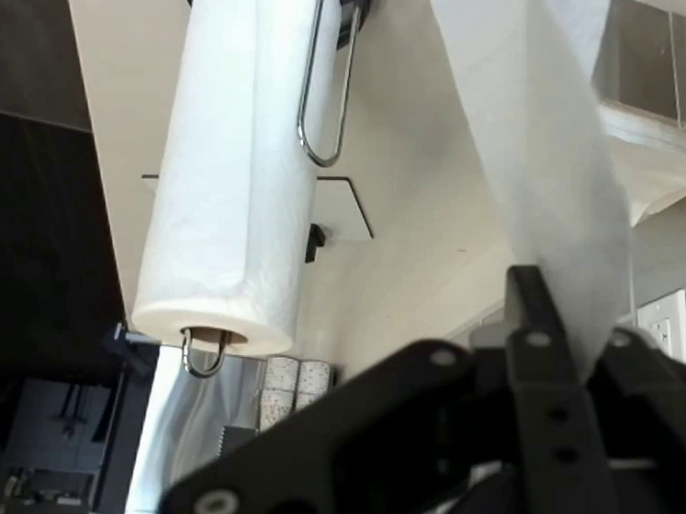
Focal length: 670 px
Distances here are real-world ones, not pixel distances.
<question>distance between the spot at pixel (159, 401) and the spot at pixel (44, 27)? A rough figure will do. Say it as you would aloud.</question>
<answer>Four feet</answer>
<question>More than 10 feet between the camera and the spot at pixel (0, 50)? True or false?</question>
<answer>False</answer>
<question>Guess how far the spot at pixel (44, 27) is from the lens. A rough figure will do. Say it as you would aloud.</question>
<answer>Seven feet</answer>
<question>Estimate the camera's range to the spot at pixel (91, 391). A rough figure will do. Say it as you would aloud.</question>
<answer>Twenty-three feet</answer>
<question>How far does the spot at pixel (159, 401) lie from the point of view of this shot? A rough figure will do. Say it as you would aloud.</question>
<answer>Six feet</answer>
<question>Which has the lower depth value, the spot at pixel (264, 513) or the spot at pixel (327, 409)?</question>
<answer>The spot at pixel (264, 513)</answer>
